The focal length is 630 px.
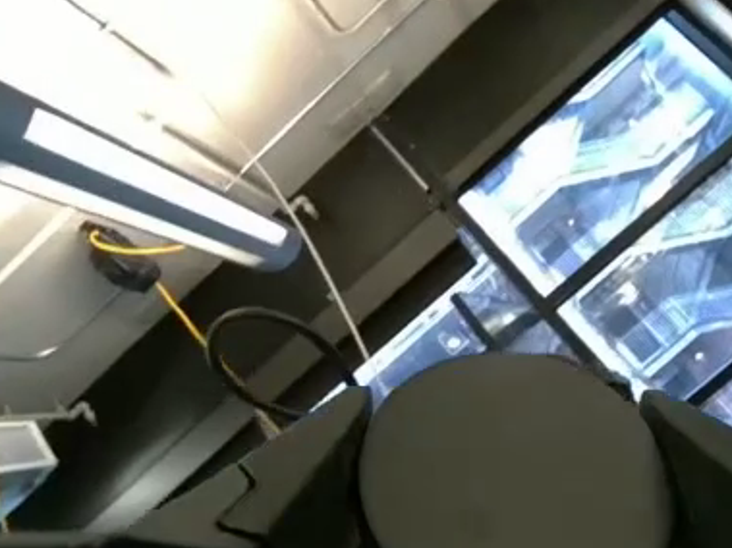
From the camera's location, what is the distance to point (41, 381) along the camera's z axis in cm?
306.8

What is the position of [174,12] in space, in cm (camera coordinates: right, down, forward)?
(-56.3, -78.2, 199.4)

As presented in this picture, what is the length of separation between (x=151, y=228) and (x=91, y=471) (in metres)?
2.28

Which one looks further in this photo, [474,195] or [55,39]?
[474,195]

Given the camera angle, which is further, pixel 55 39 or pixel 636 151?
pixel 636 151

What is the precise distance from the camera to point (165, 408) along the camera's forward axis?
10.827 ft

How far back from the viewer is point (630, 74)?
3.06 meters

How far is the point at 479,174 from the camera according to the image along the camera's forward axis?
317.8 cm

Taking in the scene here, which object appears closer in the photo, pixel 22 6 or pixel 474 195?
pixel 22 6

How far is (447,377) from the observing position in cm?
9.7

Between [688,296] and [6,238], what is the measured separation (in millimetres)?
2892

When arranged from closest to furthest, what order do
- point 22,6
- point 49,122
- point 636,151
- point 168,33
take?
point 49,122, point 22,6, point 168,33, point 636,151

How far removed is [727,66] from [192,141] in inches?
99.90

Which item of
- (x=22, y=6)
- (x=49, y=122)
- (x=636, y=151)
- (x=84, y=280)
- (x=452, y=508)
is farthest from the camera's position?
(x=636, y=151)

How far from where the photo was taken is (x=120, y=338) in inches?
126.35

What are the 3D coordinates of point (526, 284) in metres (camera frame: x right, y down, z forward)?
(0.805, 0.053, 3.058)

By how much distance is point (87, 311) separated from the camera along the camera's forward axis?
291.6 centimetres

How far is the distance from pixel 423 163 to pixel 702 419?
304.0cm

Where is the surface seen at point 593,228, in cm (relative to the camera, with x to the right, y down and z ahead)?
(114.9, -23.0, 304.8)

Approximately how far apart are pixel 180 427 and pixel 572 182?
2350mm

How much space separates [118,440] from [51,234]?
4.316ft

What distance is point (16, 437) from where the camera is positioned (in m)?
2.44

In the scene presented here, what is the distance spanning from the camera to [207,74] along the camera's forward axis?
7.347ft
